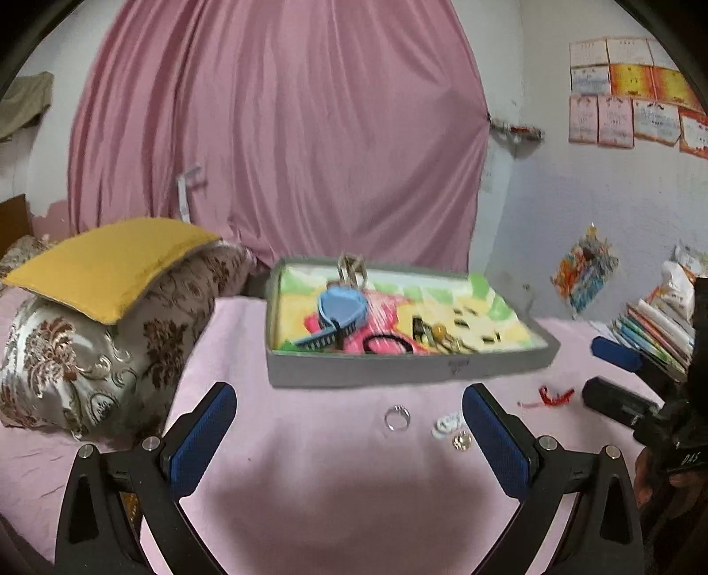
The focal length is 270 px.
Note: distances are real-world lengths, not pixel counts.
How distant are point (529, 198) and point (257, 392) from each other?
1.576 meters

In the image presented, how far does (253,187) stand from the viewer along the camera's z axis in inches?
45.94

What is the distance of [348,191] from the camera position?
1242 millimetres

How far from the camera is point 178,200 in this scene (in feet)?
3.541

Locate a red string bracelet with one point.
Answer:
(551, 400)

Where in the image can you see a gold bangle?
[447, 343]

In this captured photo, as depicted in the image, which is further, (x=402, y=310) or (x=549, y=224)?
(x=549, y=224)

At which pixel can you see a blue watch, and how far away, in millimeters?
(341, 310), 286 millimeters

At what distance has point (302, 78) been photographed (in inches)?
36.62

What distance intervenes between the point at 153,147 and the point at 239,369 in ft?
4.768

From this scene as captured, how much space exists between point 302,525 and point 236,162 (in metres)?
1.373

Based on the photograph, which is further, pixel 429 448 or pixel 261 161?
pixel 261 161

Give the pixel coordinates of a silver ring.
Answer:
(397, 417)

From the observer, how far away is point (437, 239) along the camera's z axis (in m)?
1.385

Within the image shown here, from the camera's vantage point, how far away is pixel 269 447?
16.0 cm

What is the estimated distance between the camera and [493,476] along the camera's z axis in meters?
0.154

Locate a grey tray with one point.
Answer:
[398, 369]

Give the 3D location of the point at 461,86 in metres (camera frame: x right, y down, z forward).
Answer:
(0.572, -1.138, 0.962)

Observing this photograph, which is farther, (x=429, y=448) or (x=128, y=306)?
(x=128, y=306)

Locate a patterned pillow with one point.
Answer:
[89, 354]

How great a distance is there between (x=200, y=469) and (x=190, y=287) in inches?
24.95

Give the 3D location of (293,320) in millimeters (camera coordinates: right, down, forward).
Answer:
(-63, 14, 299)

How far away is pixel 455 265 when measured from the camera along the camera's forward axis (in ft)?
4.851
